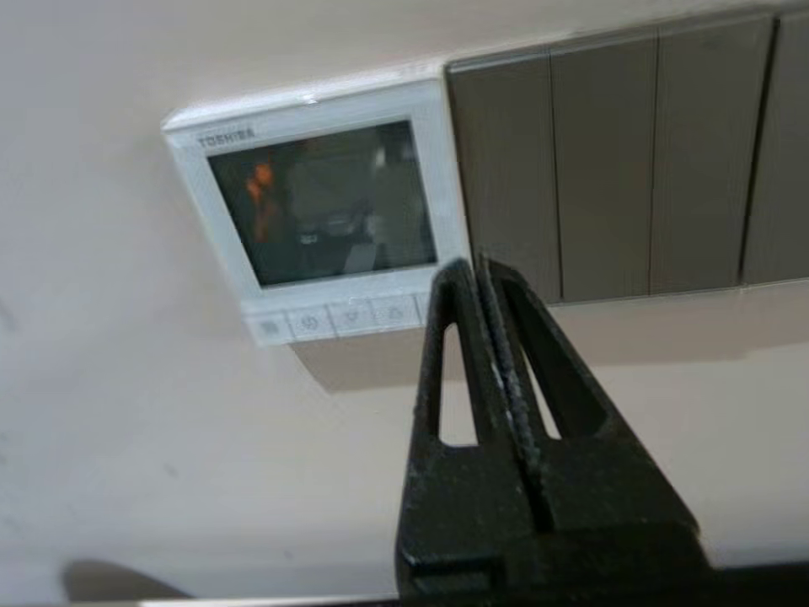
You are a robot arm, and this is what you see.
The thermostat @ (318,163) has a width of 8.8 cm.
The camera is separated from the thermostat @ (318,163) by 17.0 cm.
